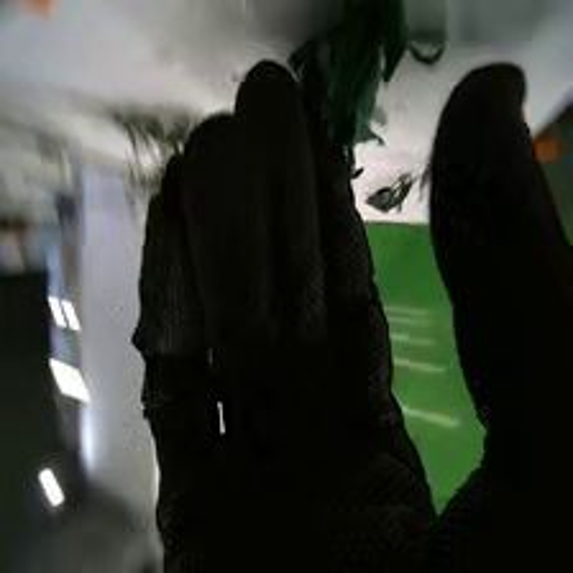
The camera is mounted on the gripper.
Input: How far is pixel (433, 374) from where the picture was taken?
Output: 128 cm
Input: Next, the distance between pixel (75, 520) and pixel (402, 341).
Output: 374 cm
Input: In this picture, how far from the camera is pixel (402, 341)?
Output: 132 cm
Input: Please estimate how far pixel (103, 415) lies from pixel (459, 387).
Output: 355 cm
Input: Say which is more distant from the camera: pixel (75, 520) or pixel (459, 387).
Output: Pixel (75, 520)
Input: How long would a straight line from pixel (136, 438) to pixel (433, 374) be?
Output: 307 cm
